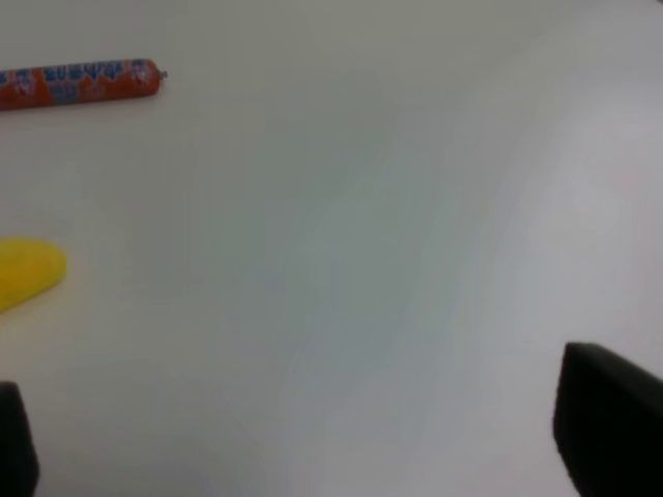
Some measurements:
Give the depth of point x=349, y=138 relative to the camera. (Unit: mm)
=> 468 mm
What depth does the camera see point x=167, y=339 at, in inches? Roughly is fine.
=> 15 in
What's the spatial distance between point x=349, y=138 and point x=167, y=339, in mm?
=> 196 mm
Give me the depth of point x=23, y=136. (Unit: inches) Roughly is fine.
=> 18 in
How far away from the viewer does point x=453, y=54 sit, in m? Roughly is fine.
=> 0.52 m
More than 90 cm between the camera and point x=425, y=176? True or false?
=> false
